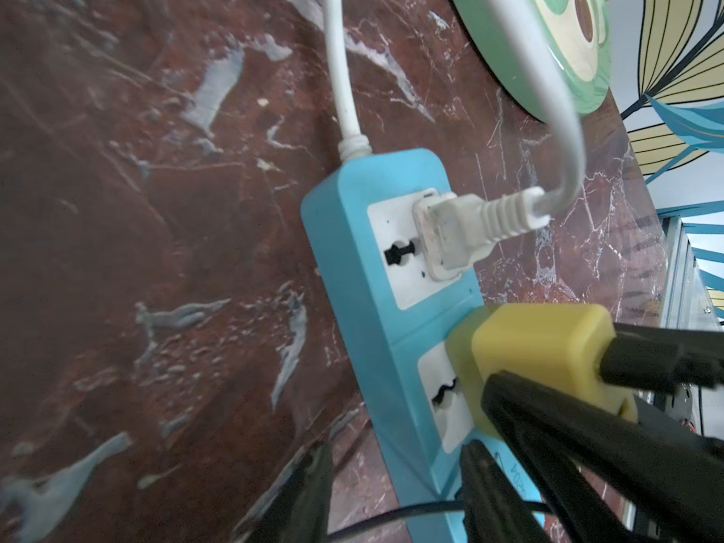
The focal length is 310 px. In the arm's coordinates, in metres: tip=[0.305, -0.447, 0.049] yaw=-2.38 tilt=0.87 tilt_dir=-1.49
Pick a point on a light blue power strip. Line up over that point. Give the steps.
Light blue power strip: pixel (388, 335)
Going straight down, the gripper lands at: (347, 429)
Gap right in the picture ≈ -0.002 m
Gap up in the picture ≈ 0.032 m
Picture right, in the arm's axes = (cos(yaw), sin(yaw)) = (cos(-2.38), sin(-2.38)) = (-0.724, -0.690)
Picture up, in the arm's axes = (-sin(yaw), cos(yaw)) = (0.690, -0.724)
Move = gap right × picture right + gap up × picture up = -0.002 × (-0.724, -0.690) + 0.032 × (0.690, -0.724) = (0.024, -0.022) m
Target = tip + move = (0.305, -0.447) + (0.024, -0.022) = (0.329, -0.469) m
Distance to move = √(0.024² + (-0.022)²) = 0.033 m
Lined up to begin with (within 0.02 m)? 0.033 ≥ 0.02, so no
